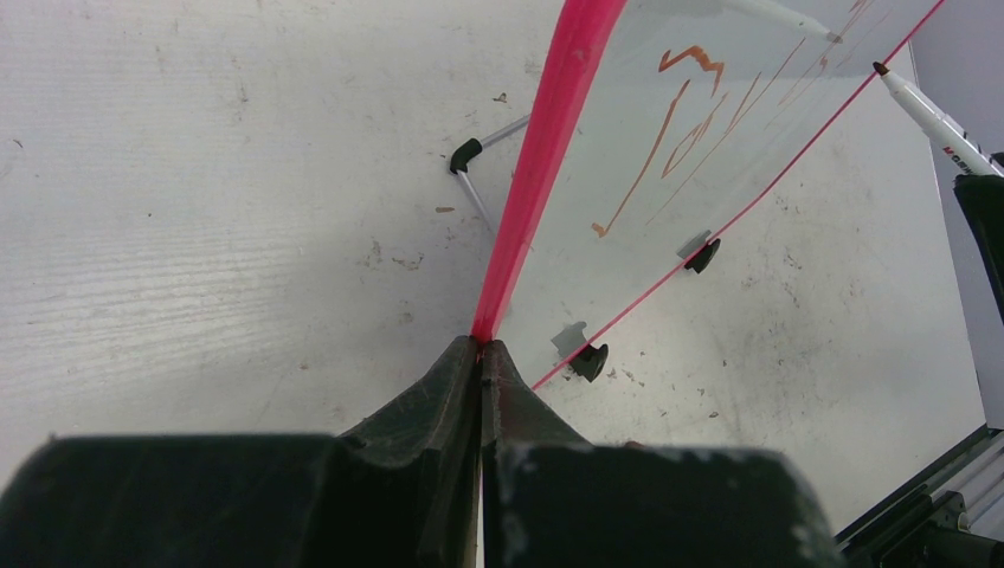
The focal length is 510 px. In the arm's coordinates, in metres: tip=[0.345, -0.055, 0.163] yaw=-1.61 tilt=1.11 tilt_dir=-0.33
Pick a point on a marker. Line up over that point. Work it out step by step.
Marker: pixel (939, 124)
Where the gripper would land: (351, 355)
Gap right in the image ~ 0.192 m
Gap up in the image ~ 0.099 m
Image right, in the arm's axes = (cos(yaw), sin(yaw)) = (cos(-1.61), sin(-1.61)) = (-0.039, -0.999)
Image up, in the arm's axes = (-sin(yaw), cos(yaw)) = (0.999, -0.039)
Move = gap right * image right + gap up * image up = 0.192 * (-0.039, -0.999) + 0.099 * (0.999, -0.039) = (0.091, -0.196) m
Target = tip + move = (0.345, -0.055) + (0.091, -0.196) = (0.436, -0.251) m
Distance to move = sqrt(0.091**2 + (-0.196)**2) = 0.216 m
Lined up already (within 0.02 m)? 0.216 >= 0.02, so no
